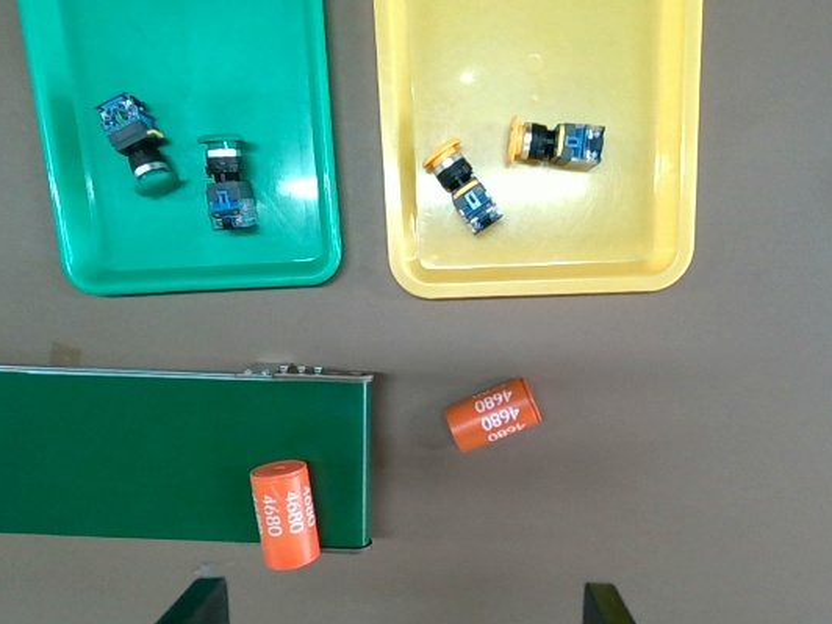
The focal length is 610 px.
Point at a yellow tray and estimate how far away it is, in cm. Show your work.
Location: (466, 66)
Endpoints: (383, 149), (696, 149)
Span in the image = 696 - 383 = 313 px
Actual span ≈ 26.7 cm
Distance = focal length * actual span / span in the image = 610 * 26.7 / 313 = 52.0 cm
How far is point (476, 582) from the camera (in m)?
0.611
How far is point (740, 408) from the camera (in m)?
0.570
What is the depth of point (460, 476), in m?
0.590
